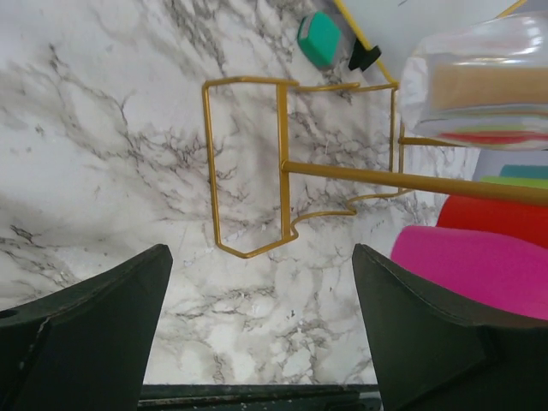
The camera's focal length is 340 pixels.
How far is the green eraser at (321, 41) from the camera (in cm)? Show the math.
True size ≈ 5.4 cm
Endpoints: (303, 19), (335, 58)
Size in the image = √((335 - 303)² + (58 - 19)²) = 50 px
Depth = focal length × true size / size in the image = 340 × 5.4 / 50 = 36.7 cm
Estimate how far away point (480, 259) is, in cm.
18.5
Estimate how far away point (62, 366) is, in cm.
7.4
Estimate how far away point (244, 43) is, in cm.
31.7
